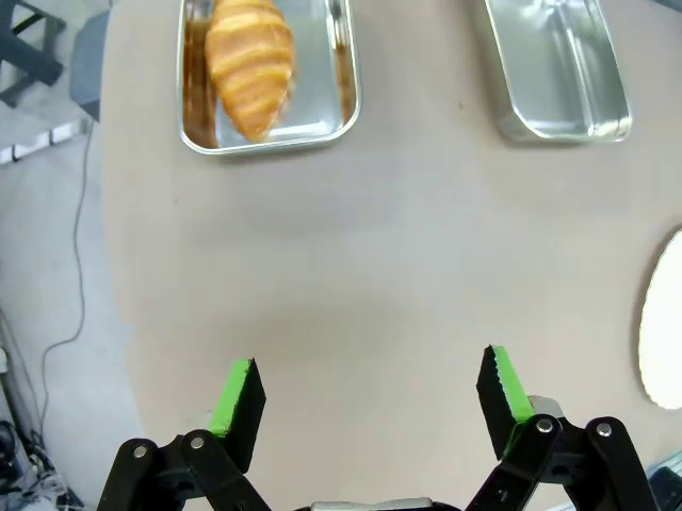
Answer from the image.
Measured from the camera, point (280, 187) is 30.1 centimeters away.
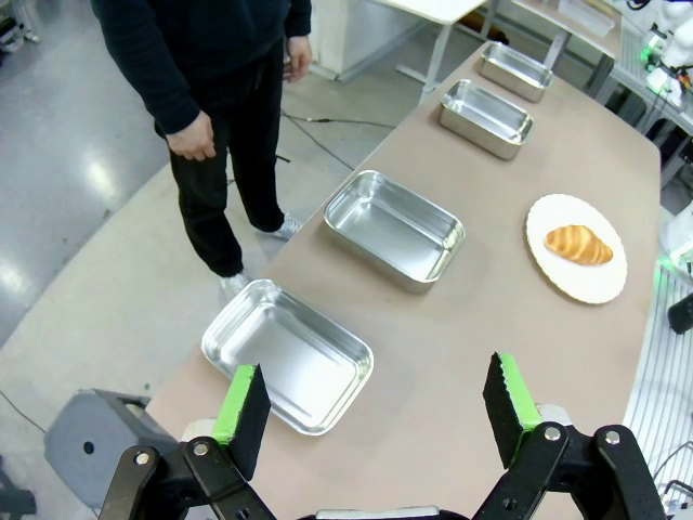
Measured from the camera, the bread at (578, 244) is 58.1 centimeters away.
